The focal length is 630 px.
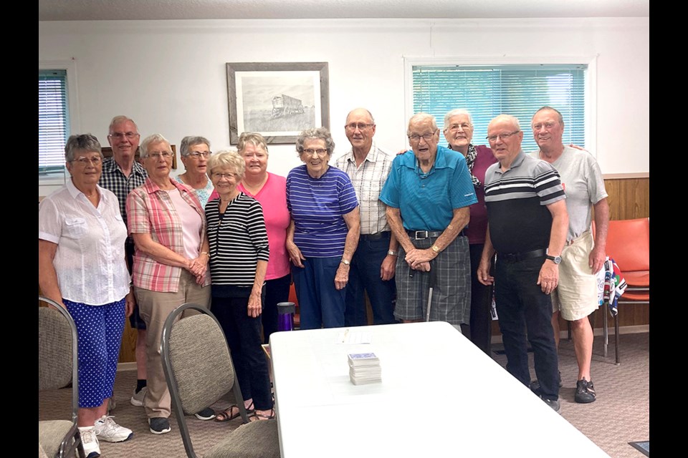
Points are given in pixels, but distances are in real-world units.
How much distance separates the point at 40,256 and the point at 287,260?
1.26 m

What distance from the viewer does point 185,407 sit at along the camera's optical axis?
6.25 ft

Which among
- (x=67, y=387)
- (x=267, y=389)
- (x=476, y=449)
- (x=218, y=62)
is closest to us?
(x=476, y=449)

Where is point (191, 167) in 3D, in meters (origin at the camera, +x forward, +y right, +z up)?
(3.58, -0.86, 0.35)

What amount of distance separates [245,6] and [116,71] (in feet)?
3.88

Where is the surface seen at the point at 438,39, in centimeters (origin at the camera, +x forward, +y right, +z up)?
(522, 78, 156)

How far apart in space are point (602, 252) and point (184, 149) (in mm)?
2390

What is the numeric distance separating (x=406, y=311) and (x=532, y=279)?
0.67 metres

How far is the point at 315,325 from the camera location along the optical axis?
11.5 feet

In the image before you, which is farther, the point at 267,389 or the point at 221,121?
the point at 221,121

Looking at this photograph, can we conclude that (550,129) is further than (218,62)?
No

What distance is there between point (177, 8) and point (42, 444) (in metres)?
3.48

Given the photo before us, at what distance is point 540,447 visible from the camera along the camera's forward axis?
134 cm

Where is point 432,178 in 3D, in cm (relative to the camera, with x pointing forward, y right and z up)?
(333, 46, 26)

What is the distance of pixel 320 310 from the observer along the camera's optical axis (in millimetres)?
3482

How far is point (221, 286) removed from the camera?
10.3ft

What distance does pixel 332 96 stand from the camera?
5.16 m

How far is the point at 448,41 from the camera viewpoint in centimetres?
524

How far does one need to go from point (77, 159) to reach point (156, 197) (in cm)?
42

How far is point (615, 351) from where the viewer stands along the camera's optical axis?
418 cm

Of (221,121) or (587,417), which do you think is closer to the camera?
(587,417)

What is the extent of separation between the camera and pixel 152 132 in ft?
16.5

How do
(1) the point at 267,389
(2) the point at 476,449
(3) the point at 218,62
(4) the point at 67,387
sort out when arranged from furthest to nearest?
(3) the point at 218,62 > (4) the point at 67,387 > (1) the point at 267,389 > (2) the point at 476,449
